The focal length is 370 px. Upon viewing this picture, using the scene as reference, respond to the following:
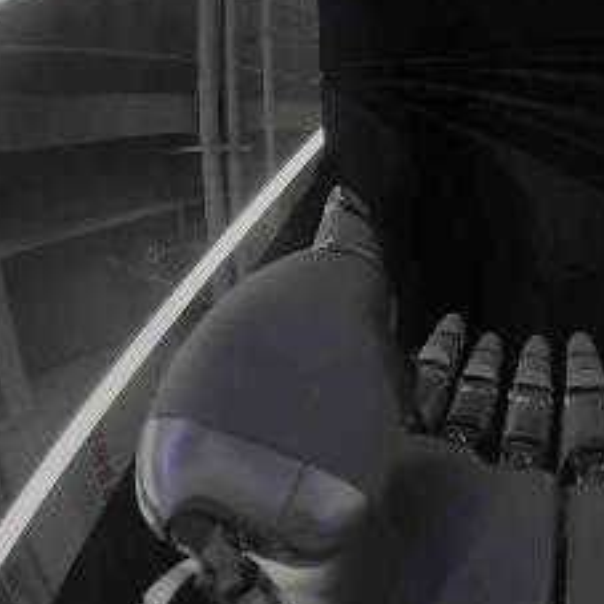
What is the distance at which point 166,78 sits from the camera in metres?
2.307

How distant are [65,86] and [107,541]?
1937mm

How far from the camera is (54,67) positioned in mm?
1681

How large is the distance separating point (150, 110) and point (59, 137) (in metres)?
0.617

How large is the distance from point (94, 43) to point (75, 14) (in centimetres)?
19.1

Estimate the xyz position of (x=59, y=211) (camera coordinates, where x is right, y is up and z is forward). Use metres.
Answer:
(-1.448, 0.359, 1.914)

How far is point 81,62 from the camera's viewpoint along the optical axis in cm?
180.8

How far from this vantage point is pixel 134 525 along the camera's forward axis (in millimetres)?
805

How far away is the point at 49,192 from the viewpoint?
1845mm

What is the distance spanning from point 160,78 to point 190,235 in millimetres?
937

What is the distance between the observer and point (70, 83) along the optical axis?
70.05 inches

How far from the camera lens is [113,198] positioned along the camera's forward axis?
219.5 cm

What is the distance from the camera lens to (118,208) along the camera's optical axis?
223.2 centimetres

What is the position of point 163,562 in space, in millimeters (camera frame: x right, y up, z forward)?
(-316, -465, 734)

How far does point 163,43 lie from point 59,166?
39.58 inches

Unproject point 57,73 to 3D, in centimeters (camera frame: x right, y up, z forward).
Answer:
(-146.3, 95.6, 170.2)

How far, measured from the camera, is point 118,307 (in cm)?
256.0
